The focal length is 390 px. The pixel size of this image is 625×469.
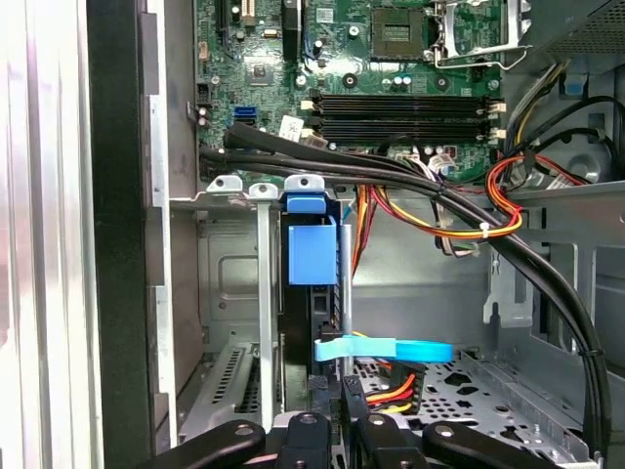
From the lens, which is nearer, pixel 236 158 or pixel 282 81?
pixel 236 158

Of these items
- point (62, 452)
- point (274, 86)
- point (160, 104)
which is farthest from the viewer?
point (62, 452)

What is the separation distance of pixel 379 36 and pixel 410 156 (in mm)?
102

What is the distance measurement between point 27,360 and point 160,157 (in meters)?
0.277

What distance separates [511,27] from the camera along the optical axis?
0.290 metres

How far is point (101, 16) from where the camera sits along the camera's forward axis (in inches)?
5.65

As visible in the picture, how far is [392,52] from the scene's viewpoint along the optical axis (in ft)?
1.000

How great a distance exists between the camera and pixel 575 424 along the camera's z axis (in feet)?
0.730

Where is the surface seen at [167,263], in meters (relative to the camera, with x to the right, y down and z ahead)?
(-0.059, 0.010, 0.157)

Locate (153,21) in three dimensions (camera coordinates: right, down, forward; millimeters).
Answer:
(-63, -86, 151)

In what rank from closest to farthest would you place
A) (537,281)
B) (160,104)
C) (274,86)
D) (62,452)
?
(160,104), (537,281), (274,86), (62,452)

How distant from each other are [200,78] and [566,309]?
293 millimetres

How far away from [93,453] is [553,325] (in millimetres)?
405

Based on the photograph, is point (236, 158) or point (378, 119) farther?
point (378, 119)

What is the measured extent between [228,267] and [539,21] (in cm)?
30.0

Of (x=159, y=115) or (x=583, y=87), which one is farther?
(x=583, y=87)

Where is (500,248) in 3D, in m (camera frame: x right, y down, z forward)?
(0.117, 0.006, 0.239)

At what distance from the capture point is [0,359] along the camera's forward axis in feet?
1.042

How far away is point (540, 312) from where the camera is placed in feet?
1.075

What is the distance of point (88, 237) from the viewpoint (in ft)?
1.035

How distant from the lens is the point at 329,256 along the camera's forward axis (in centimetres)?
17.0

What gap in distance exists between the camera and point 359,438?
4.19 inches

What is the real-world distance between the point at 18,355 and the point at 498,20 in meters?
0.480
